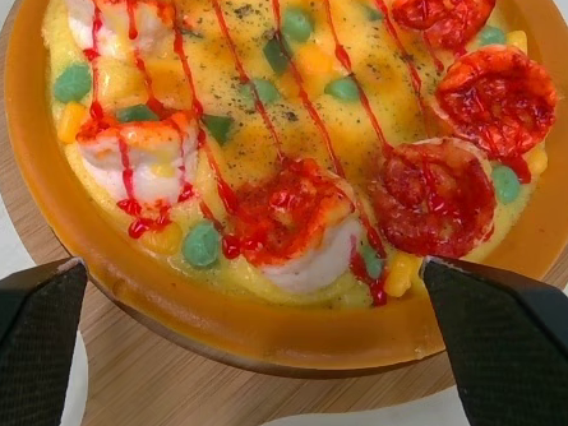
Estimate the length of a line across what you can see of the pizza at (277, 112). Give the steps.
Actual size ≈ 13.9 cm
Edges: (52, 112), (554, 112)
Size in the image = 554 - 52 = 502 px
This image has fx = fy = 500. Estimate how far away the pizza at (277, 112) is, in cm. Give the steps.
Distance from the camera = focal length * actual size / size in the image = 500 * 13.9 / 502 = 13.8 cm
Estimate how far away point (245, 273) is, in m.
0.125
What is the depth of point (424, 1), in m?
0.152
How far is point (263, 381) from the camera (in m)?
0.133
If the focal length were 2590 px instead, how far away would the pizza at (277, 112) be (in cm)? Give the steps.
Distance from the camera = focal length * actual size / size in the image = 2590 * 13.9 / 502 = 71.7 cm
